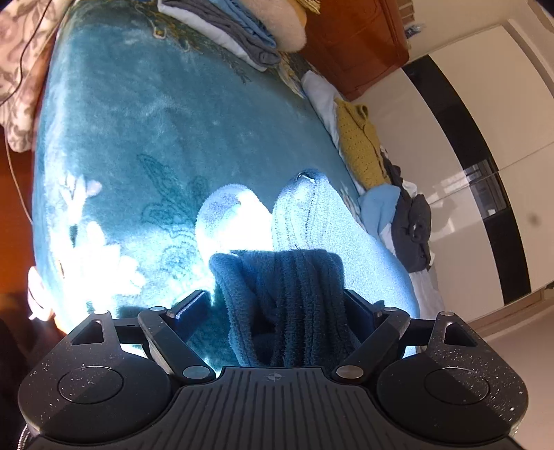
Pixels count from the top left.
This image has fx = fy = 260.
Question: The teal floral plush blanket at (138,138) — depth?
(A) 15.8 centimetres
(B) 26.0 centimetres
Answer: (A) 15.8 centimetres

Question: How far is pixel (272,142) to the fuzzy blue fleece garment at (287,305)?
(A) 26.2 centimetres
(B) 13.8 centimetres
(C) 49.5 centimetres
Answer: (A) 26.2 centimetres

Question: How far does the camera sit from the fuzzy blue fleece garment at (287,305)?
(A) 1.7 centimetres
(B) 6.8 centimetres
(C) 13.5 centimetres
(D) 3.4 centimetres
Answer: (C) 13.5 centimetres

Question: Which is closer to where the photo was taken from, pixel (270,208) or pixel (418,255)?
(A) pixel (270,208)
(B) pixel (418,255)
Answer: (A) pixel (270,208)

